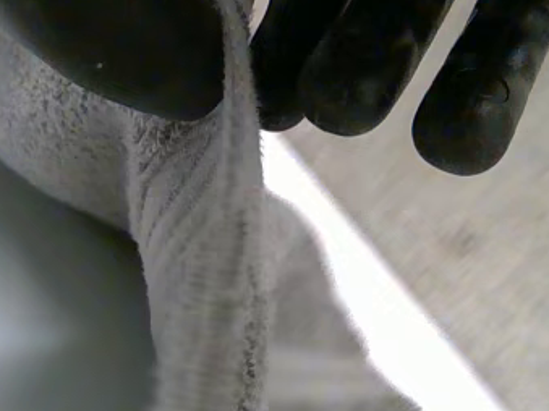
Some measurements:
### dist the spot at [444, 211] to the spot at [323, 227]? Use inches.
In the real scene, the spot at [444, 211] and the spot at [323, 227] are separated by 4.5 inches, point to point.

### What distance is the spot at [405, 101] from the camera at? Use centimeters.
The spot at [405, 101] is at a depth of 61.1 centimeters.

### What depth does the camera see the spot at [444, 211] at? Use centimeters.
The spot at [444, 211] lies at roughly 59.5 centimeters from the camera.

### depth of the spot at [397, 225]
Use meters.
In camera coordinates, the spot at [397, 225] has a depth of 0.616 meters.

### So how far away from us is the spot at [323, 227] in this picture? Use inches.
The distance from the camera to the spot at [323, 227] is 23.5 inches.

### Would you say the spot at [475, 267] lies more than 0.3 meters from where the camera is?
yes

